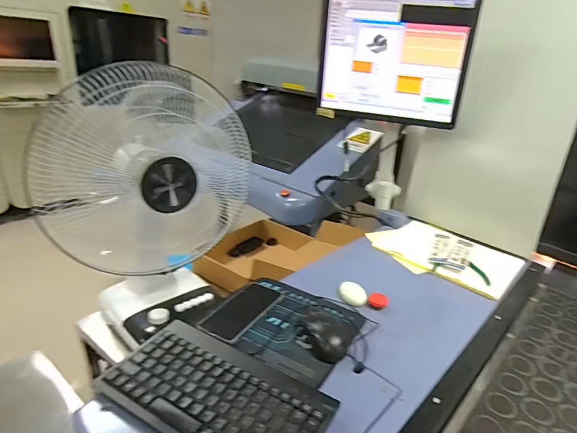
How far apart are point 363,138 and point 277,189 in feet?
1.925

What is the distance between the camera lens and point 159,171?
87.3cm

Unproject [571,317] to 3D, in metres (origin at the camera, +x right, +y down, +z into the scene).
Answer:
(0.581, 0.207, 0.724)

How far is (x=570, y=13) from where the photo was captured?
94.2 cm

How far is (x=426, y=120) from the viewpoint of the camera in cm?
98.1

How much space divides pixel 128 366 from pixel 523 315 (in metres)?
0.715

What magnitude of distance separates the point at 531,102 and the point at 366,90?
42.2cm

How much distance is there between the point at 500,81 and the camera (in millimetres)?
985

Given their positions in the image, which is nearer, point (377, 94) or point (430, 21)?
point (430, 21)

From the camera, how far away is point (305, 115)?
6.500 feet

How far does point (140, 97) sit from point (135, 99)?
0.012 meters

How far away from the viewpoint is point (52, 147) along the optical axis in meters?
0.752

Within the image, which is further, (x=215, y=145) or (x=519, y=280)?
(x=215, y=145)

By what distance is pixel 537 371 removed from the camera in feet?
1.906

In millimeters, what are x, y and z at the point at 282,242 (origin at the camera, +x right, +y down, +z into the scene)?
(-21, 108, 1576)

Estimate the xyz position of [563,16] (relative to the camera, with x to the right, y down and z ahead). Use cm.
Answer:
(72.8, -53.1, 95.6)

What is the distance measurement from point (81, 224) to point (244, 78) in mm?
1858

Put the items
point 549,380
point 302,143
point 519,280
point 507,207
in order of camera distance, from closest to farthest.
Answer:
point 549,380, point 519,280, point 507,207, point 302,143

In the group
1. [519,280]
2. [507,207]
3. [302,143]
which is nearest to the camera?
[519,280]

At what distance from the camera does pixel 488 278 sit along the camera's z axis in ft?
2.662

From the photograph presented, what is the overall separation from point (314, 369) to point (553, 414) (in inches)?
13.85

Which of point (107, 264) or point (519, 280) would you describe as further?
point (107, 264)

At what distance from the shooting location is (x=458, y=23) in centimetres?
86.4
